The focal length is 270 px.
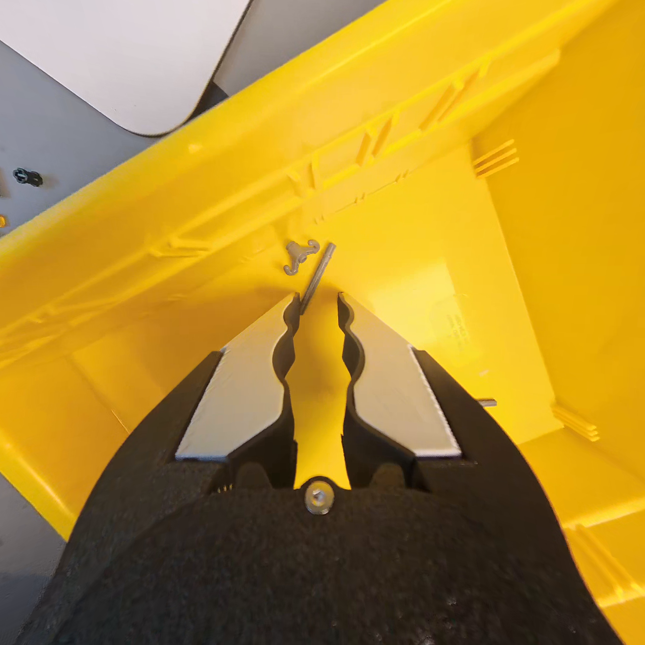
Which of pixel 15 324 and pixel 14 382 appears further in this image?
pixel 14 382

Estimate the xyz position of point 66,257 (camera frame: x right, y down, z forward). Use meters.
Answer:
(-0.060, -0.015, 0.063)

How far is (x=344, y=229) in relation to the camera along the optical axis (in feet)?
0.48

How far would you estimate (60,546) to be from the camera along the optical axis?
0.700ft

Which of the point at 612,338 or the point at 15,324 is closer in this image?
the point at 15,324

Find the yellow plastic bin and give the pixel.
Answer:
(436,195)

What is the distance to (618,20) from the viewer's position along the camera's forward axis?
0.229ft

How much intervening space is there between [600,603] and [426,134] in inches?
7.73

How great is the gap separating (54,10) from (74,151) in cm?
5.7

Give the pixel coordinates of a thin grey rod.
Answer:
(319, 272)

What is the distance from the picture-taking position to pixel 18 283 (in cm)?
6.5

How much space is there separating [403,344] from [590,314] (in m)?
0.09

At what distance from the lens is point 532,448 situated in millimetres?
172

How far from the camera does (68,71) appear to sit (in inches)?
5.13

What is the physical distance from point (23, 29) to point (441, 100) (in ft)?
0.64

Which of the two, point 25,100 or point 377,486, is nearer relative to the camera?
point 377,486

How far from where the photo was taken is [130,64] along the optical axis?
12.9 centimetres

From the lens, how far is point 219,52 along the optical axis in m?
0.13

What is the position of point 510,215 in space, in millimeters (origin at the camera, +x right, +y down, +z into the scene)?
(93, -53, 134)
